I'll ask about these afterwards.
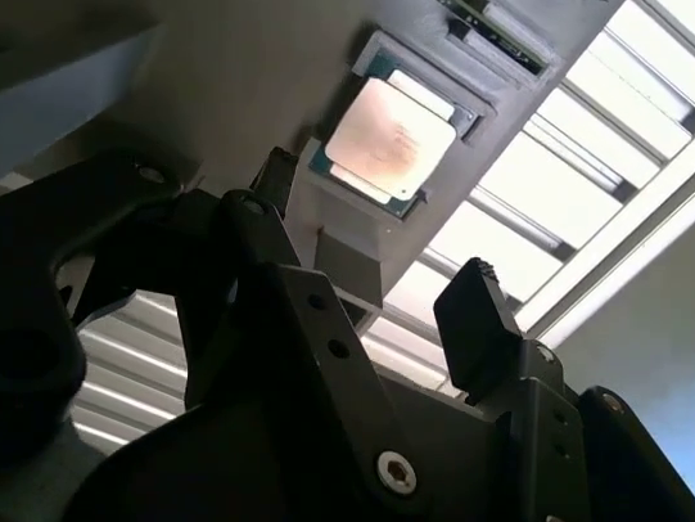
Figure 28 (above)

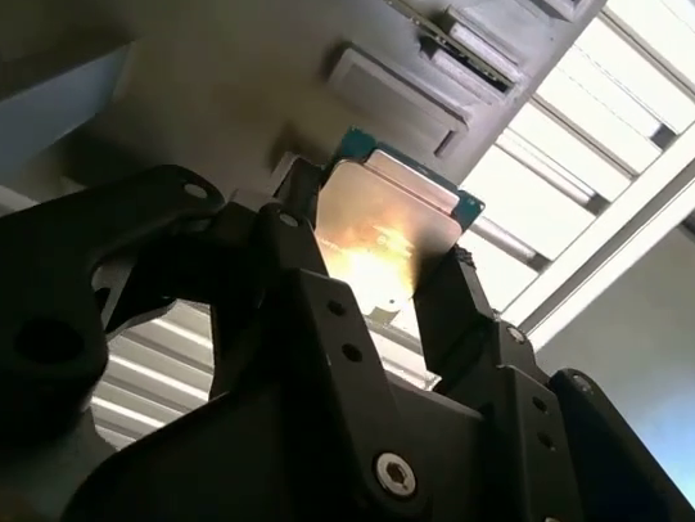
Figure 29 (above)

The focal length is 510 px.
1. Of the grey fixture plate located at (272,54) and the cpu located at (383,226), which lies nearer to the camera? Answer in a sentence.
Checking the grey fixture plate located at (272,54) against the cpu located at (383,226), the one with less depth is the cpu.
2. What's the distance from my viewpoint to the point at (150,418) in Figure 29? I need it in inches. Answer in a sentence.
The camera's distance to the point at (150,418) in Figure 29 comes out to 12.7 inches.
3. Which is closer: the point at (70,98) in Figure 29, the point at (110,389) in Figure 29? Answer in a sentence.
When the point at (70,98) in Figure 29 and the point at (110,389) in Figure 29 are compared by distance to the camera, the closer is the point at (70,98) in Figure 29.
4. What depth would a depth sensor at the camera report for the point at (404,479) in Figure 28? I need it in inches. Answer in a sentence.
Looking through the camera, the point at (404,479) in Figure 28 is about 2.5 inches away.
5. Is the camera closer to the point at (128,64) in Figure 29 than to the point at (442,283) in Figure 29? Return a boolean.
false
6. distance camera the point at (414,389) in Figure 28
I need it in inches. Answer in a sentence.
The camera's distance to the point at (414,389) in Figure 28 comes out to 3.5 inches.
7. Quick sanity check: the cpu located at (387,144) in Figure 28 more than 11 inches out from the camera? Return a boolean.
false
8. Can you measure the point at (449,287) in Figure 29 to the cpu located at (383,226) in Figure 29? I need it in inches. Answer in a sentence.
The point at (449,287) in Figure 29 and the cpu located at (383,226) in Figure 29 are 1.0 inches apart.
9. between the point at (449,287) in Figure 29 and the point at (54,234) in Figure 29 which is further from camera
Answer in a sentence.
Comparing the point at (54,234) in Figure 29 and the point at (449,287) in Figure 29, the more distant object is the point at (449,287) in Figure 29.
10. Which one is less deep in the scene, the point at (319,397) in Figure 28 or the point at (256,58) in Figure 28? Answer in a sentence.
Between the point at (256,58) in Figure 28 and the point at (319,397) in Figure 28, the nearer to the camera turns out to be the point at (319,397) in Figure 28.
